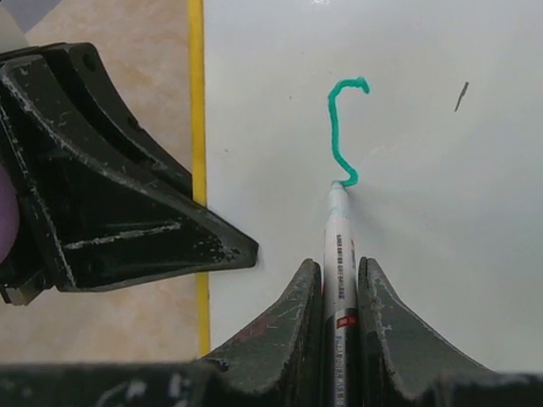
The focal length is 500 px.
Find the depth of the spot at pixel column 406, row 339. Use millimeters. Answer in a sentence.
In this image, the depth of the spot at pixel column 406, row 339 is roughly 84 mm.
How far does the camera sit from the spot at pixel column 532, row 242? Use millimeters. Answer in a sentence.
In camera coordinates, the spot at pixel column 532, row 242 has a depth of 175 mm.
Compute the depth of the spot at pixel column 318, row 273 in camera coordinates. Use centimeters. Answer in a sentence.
The estimated depth of the spot at pixel column 318, row 273 from the camera is 12.9 cm.
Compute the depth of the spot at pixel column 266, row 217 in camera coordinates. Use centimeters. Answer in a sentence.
The spot at pixel column 266, row 217 is at a depth of 22.7 cm.
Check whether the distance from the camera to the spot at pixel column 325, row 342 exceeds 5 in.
No
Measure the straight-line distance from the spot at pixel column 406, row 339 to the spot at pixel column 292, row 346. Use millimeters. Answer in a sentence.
The spot at pixel column 406, row 339 and the spot at pixel column 292, row 346 sit about 20 mm from each other.
